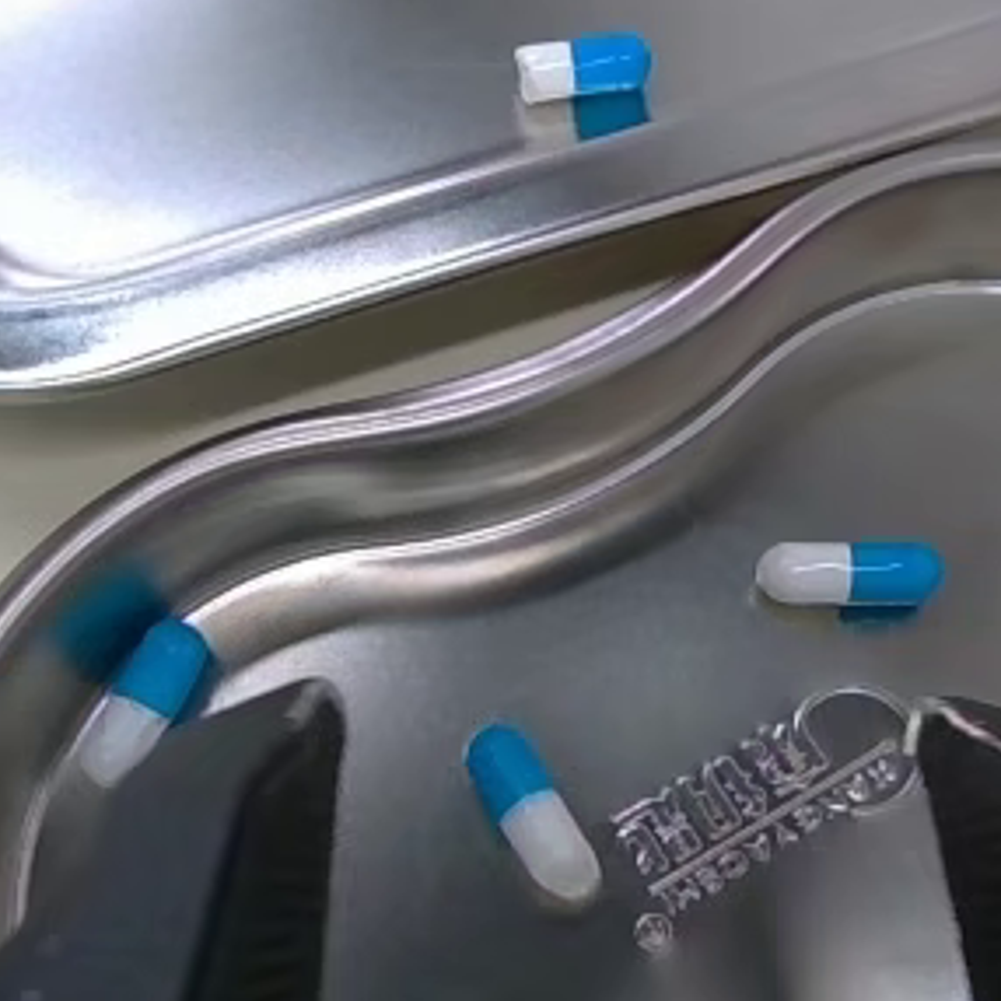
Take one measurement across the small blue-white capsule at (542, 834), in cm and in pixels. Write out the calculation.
Actual size: about 2.2 cm
Opposite edges: (483, 732), (583, 905)
Size in the image = sqrt((583 - 483)^2 + (905 - 732)^2) = 200 px
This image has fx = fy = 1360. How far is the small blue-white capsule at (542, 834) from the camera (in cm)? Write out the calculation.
Depth = focal length * actual size / size in the image = 1360 * 2.2 / 200 = 15.0 cm
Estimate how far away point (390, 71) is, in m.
0.193
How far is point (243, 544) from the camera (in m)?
0.153
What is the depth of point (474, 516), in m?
0.161
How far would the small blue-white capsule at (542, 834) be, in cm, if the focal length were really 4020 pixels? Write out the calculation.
Depth = focal length * actual size / size in the image = 4020 * 2.2 / 200 = 44.2 cm
